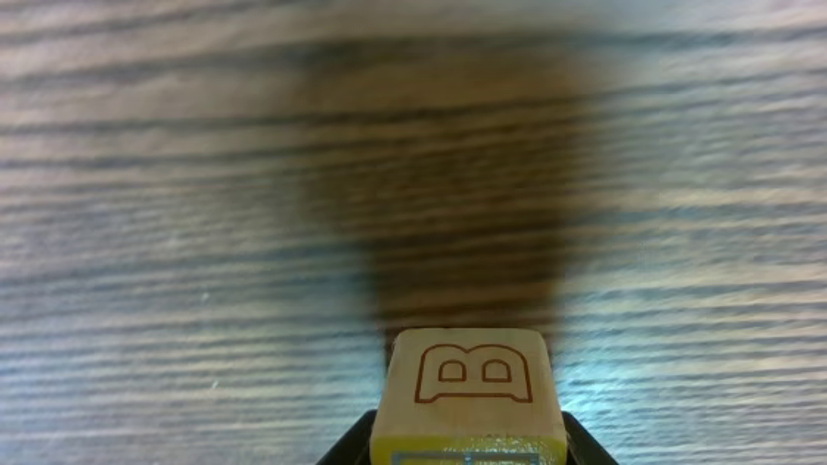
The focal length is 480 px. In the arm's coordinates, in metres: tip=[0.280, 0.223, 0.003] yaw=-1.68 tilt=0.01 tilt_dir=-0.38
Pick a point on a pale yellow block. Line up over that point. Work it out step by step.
Pale yellow block: at (468, 428)
Going straight down, the gripper lands at: (465, 438)
Error right in the picture: about 0.000 m
Error up in the picture: about 0.016 m
Picture right, in the arm's axes = (cos(yaw), sin(yaw)) = (cos(-1.68), sin(-1.68)) = (-0.109, -0.994)
Picture up, in the arm's axes = (-sin(yaw), cos(yaw)) = (0.994, -0.109)
Move = error right * picture right + error up * picture up = 0.000 * (-0.109, -0.994) + 0.016 * (0.994, -0.109) = (0.016, -0.002) m
New position = tip + move = (0.280, 0.223) + (0.016, -0.002) = (0.296, 0.221) m
Length of the move = sqrt(0.016^2 + (-0.002)^2) = 0.016 m
Lined up already (within 0.02 m)? 0.016 < 0.02, so yes
